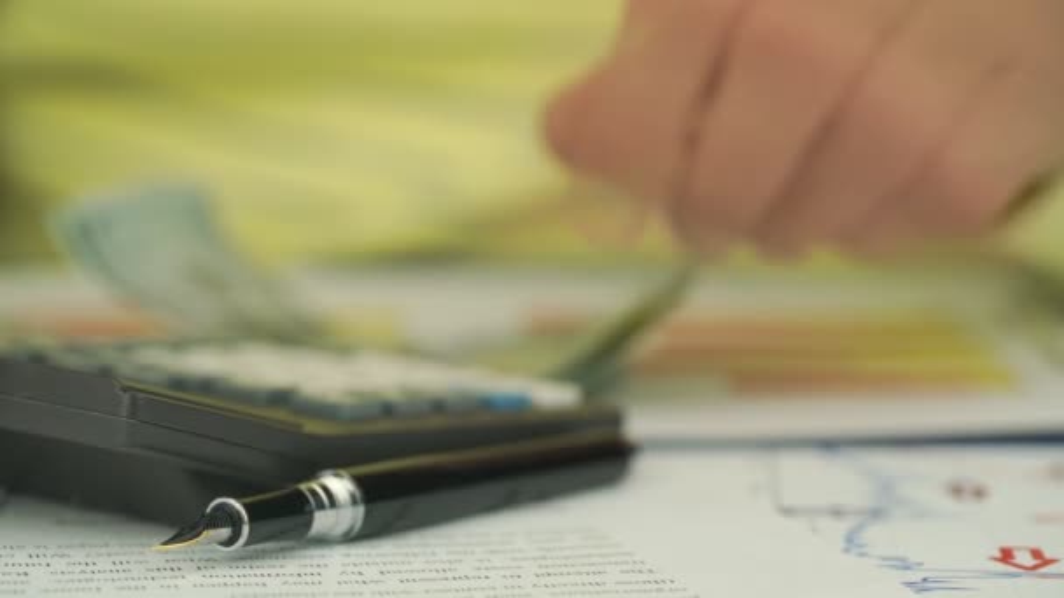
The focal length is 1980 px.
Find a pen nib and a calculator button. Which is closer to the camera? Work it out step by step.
Pen nib: pixel (198, 532), depth ≈ 34.3 cm
Calculator button: pixel (340, 406), depth ≈ 39.1 cm
Depths: 34.3 < 39.1
Closer: pen nib
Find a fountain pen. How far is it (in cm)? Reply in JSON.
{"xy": [413, 493], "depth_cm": 38.1}
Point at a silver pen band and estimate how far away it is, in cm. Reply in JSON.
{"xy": [335, 506], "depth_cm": 36.3}
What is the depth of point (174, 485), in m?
0.365
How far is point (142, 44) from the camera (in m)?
0.758
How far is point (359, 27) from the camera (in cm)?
76.4
